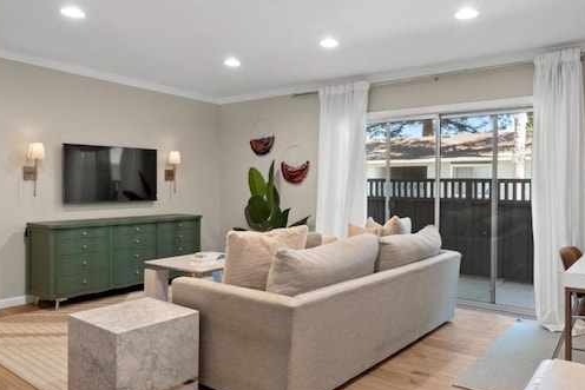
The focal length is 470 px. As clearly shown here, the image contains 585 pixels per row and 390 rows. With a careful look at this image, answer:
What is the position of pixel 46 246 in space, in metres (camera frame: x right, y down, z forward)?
(-2.34, 0.50, 4.63)

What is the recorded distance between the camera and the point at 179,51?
452 cm

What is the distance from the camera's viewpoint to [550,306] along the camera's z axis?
13.0ft

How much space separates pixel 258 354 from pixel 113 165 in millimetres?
3768

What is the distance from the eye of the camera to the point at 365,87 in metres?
5.23

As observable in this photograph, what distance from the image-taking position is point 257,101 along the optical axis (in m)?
6.39

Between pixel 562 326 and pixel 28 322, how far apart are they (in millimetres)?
4658

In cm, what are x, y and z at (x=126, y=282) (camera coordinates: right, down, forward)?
(-179, 95, 520)

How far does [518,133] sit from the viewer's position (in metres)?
4.46

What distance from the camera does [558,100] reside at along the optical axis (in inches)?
156

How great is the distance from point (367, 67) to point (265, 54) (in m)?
1.14

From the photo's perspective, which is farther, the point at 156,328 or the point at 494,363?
the point at 494,363

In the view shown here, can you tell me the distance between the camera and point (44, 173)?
5.01m

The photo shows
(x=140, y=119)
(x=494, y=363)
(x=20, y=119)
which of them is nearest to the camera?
(x=494, y=363)

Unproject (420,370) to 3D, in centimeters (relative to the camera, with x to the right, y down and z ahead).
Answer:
(85, 117, 305)

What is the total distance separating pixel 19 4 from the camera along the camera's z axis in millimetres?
3458

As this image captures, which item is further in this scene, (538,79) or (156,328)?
(538,79)

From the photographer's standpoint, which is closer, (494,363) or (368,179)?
(494,363)

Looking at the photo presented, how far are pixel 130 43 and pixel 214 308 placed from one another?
2757 mm

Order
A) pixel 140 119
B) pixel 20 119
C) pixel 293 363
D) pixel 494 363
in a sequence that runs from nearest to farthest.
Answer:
pixel 293 363 → pixel 494 363 → pixel 20 119 → pixel 140 119

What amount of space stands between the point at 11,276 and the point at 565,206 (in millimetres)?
5236

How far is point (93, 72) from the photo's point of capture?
5339 millimetres

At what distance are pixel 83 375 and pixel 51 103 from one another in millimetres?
3458
